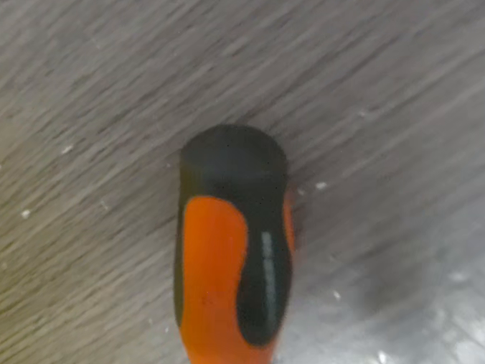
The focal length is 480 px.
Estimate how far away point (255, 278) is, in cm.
9.1
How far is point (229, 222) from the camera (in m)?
0.090
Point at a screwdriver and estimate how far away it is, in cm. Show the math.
Pixel: (234, 231)
Edges: (181, 334), (275, 339)
Apparent size = sqrt((275 - 181)^2 + (339 - 334)^2) = 94 px
Actual size: about 1.9 cm
Depth = focal length * actual size / apparent size = 480 * 1.9 / 94 = 9.7 cm
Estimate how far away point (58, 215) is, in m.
0.125
